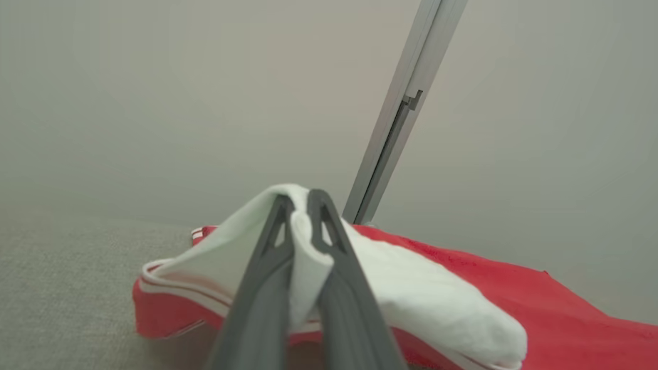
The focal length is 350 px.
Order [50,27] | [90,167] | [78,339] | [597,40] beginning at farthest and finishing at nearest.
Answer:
[597,40] → [90,167] → [50,27] → [78,339]

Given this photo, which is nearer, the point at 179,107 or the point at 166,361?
the point at 166,361

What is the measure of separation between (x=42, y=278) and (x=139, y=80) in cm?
35.3

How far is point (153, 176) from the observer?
1.823 feet

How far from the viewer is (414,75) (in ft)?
1.85

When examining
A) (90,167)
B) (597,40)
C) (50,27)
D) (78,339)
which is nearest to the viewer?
(78,339)

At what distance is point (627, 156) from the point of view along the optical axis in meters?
0.71

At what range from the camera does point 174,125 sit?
0.52m

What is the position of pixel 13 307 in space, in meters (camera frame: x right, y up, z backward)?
(-0.186, -0.073, -0.191)

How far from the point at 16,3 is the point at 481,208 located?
82.3 cm

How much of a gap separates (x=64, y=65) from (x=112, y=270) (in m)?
0.38

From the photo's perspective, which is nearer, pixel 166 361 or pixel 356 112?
pixel 166 361

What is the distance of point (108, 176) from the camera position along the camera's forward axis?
540 millimetres

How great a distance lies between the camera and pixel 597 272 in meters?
0.87

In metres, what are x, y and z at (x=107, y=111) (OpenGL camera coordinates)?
(-0.330, 0.110, -0.496)

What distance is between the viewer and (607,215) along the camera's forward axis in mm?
782

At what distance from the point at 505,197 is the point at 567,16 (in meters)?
0.34

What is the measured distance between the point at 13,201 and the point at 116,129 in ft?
0.72

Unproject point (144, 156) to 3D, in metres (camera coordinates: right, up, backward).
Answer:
(-0.294, 0.046, -0.537)

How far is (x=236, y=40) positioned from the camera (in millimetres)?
486

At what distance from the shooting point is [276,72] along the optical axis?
0.52m

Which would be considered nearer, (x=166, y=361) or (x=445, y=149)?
(x=166, y=361)

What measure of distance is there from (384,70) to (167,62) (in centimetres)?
32.4
